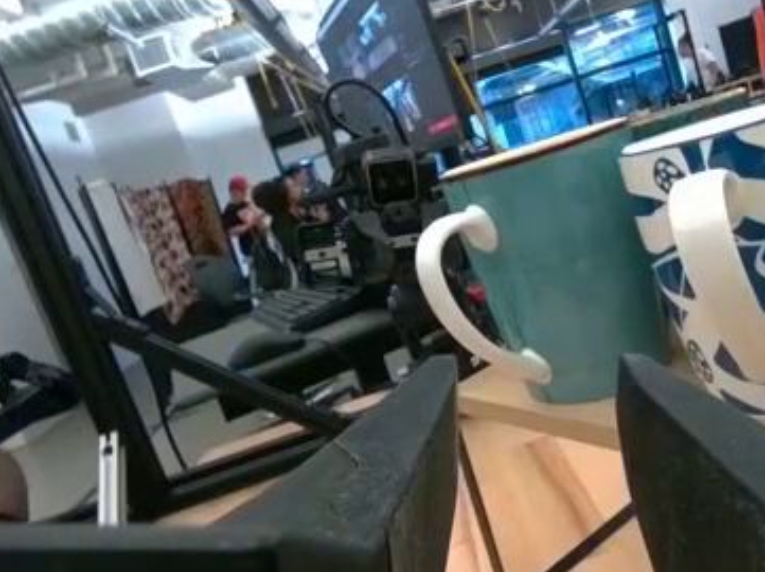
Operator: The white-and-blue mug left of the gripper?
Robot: No
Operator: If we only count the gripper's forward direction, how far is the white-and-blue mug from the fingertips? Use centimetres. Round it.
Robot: 12 cm
